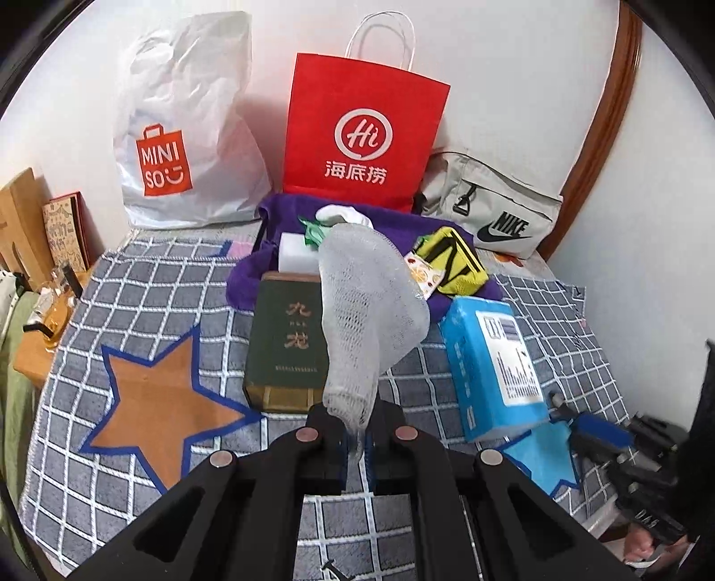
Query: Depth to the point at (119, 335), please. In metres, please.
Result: 0.227 m or so.
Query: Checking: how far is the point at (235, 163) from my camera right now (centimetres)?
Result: Maybe 30.8 cm.
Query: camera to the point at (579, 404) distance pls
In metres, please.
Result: The depth is 0.298 m.
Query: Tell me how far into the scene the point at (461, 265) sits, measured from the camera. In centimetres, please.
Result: It's roughly 35.6 cm from the lens.
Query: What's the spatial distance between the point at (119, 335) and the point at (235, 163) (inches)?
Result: roughly 10.4 in
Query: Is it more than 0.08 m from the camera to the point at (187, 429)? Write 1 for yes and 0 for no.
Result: 1
